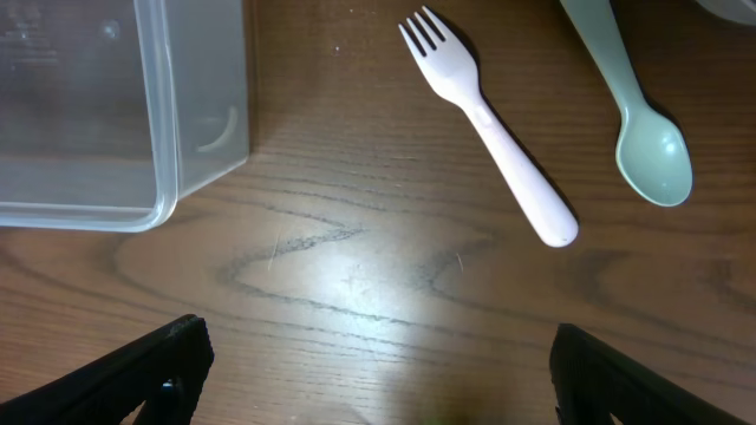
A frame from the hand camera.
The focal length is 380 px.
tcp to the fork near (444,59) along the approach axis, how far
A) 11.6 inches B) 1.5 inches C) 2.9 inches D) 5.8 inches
D
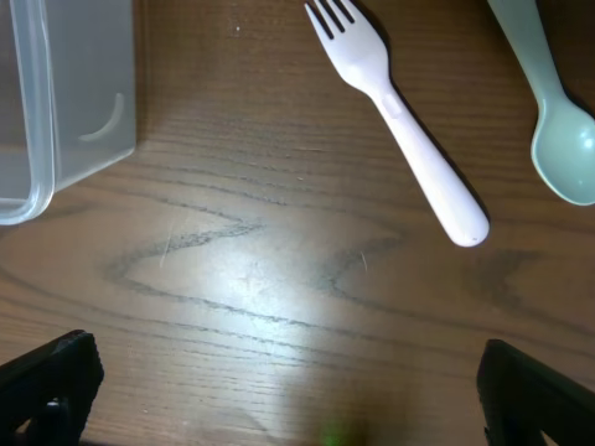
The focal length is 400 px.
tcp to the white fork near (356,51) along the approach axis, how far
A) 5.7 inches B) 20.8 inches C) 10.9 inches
A
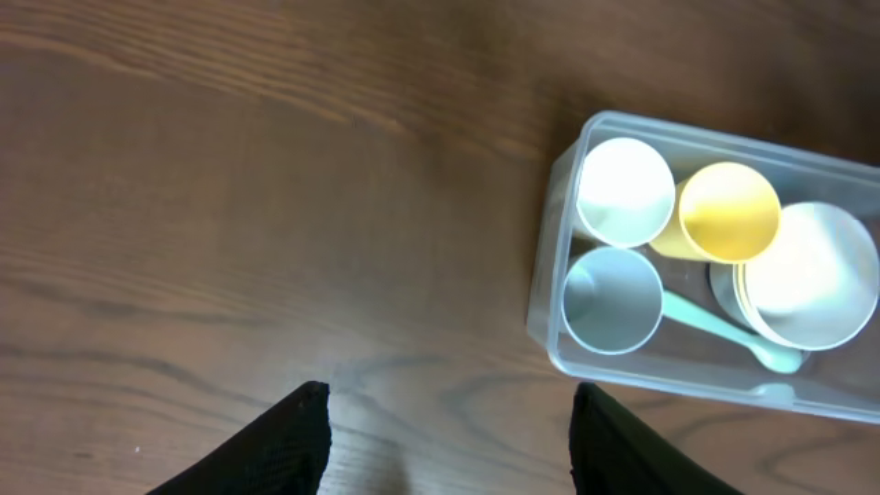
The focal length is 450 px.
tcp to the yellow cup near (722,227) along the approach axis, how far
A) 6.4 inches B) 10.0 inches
B
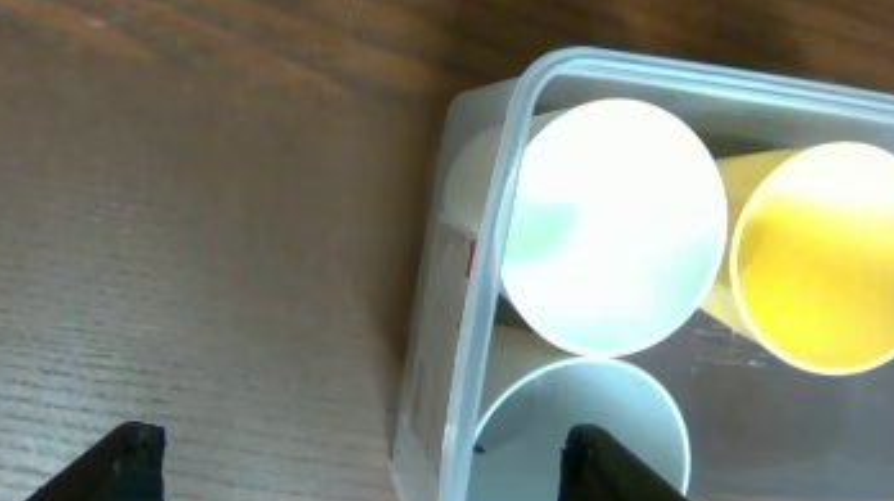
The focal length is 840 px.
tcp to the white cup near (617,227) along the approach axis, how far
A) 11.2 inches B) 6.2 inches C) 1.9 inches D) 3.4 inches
B
